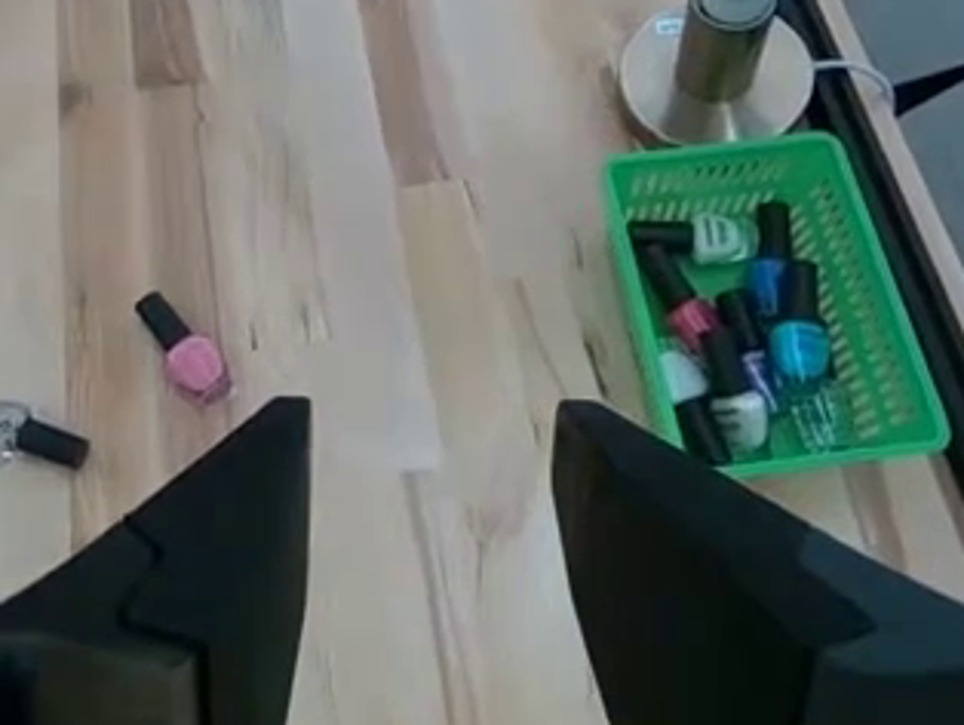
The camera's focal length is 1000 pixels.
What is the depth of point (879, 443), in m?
0.436
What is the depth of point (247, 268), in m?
0.514
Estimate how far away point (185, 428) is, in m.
0.479
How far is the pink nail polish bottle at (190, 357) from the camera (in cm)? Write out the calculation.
Real span ~ 6.0 cm
Opposite edges: (161, 295), (211, 400)
Span in the image = sqrt((211 - 161)**2 + (400 - 295)**2) = 116 px
Distance from the camera = focal length * real span / span in the image = 1000 * 6.0 / 116 = 51.7 cm
